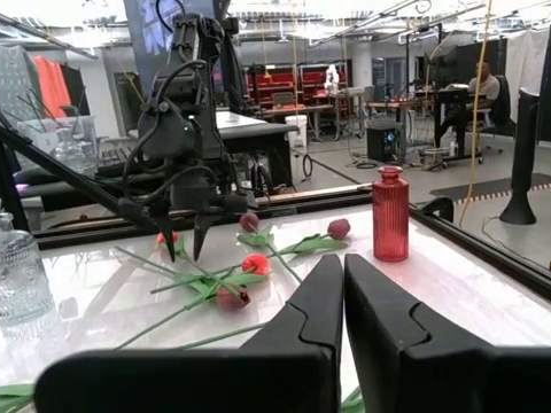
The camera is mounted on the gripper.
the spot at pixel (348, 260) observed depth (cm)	10
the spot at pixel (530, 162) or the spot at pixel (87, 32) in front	spot at pixel (530, 162)
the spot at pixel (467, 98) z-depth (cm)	450
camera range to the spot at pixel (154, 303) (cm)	48
